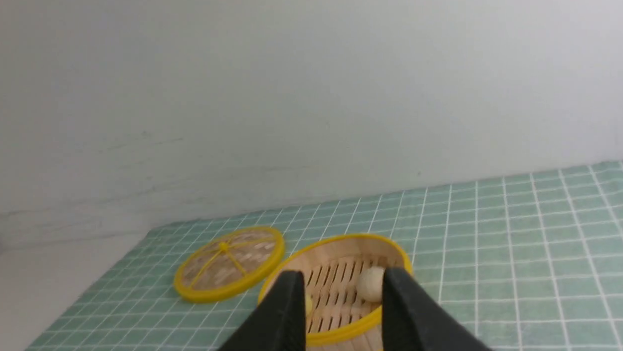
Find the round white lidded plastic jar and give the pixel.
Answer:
Not in the image
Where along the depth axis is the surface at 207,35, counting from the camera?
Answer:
Approximately 88.0 centimetres
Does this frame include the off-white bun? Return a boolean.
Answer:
True
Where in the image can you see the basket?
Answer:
338,334
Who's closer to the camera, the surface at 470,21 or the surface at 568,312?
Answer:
The surface at 568,312
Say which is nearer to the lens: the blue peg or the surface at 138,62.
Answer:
Blue peg not found
